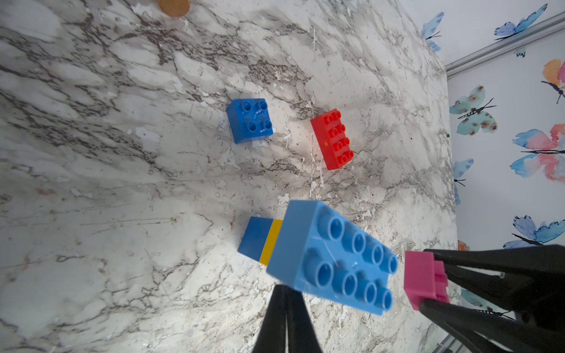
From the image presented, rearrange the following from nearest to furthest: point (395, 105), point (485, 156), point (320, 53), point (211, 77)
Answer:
point (211, 77), point (320, 53), point (395, 105), point (485, 156)

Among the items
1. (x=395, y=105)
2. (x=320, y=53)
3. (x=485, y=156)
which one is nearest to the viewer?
(x=320, y=53)

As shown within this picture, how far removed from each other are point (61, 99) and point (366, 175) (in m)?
0.327

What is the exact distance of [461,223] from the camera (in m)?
0.623

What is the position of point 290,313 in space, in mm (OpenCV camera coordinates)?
(2, 46, 73)

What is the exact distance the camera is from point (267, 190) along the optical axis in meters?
0.200

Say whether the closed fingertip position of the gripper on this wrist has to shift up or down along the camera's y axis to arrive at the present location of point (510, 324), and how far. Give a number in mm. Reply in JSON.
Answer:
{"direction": "down", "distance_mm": 25}

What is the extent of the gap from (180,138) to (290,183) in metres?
0.114

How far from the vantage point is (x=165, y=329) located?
14.0 cm

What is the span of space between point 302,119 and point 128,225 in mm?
190

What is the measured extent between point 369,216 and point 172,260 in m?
0.269

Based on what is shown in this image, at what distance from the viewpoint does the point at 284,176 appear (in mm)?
215

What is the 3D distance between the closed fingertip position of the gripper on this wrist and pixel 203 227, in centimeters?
9.4

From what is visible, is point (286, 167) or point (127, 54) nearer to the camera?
point (127, 54)

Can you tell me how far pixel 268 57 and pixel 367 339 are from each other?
370 mm

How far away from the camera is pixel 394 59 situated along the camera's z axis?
412 millimetres

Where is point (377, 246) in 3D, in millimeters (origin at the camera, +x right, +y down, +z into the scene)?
(42, 28, 90)

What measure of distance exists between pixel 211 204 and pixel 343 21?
0.325m

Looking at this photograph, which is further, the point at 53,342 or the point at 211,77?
the point at 211,77

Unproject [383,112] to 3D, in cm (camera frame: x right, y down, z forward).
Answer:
(18.0, -11.5, 36.2)

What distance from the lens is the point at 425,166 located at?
0.469 metres

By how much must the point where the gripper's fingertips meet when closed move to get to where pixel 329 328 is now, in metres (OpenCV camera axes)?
(0.053, 0.116, 0.142)

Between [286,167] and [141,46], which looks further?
[286,167]

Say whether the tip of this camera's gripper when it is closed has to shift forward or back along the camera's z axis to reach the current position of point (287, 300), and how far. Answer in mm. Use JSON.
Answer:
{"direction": "back", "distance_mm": 18}

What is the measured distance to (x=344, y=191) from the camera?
0.275 metres

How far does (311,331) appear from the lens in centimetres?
6.4

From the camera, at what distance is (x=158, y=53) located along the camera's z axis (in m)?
0.151
